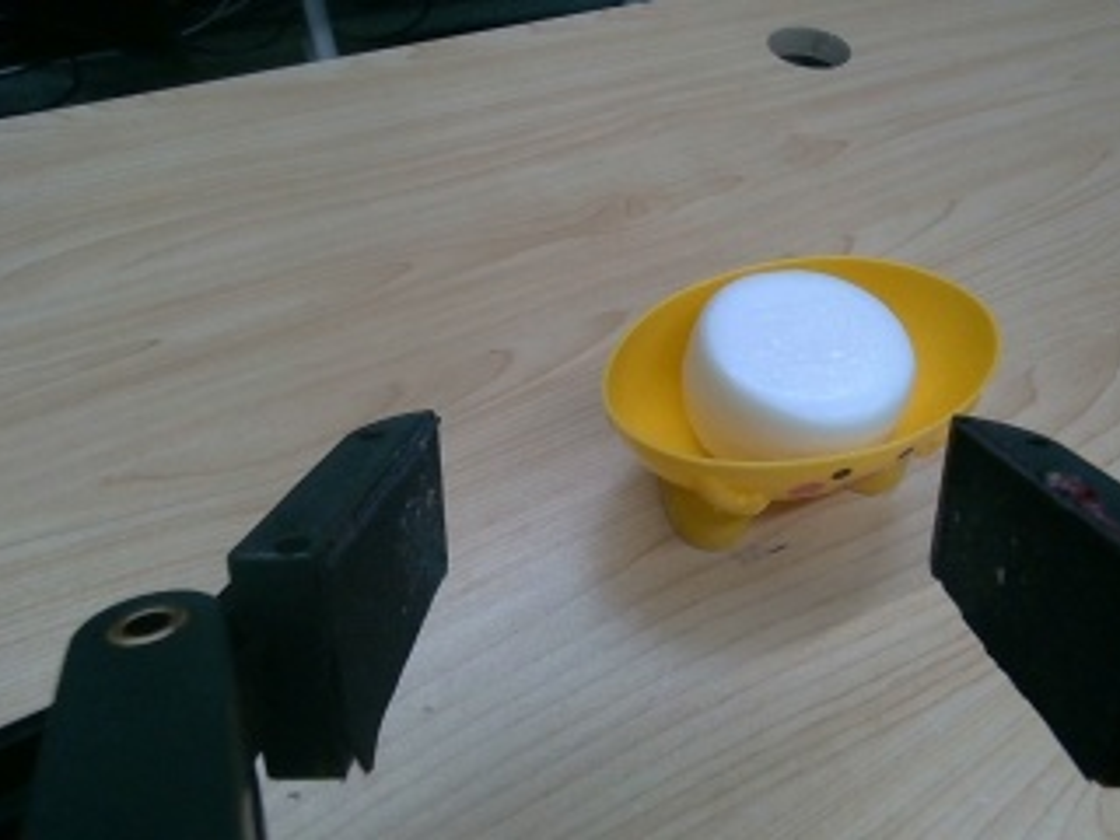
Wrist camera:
Vertical direction in the photo, the white soap bar @ [799, 362] to the yellow dish @ [722, 491]: down.
Centring the white soap bar @ [799, 362] horizontally in the photo means moving it to the left.
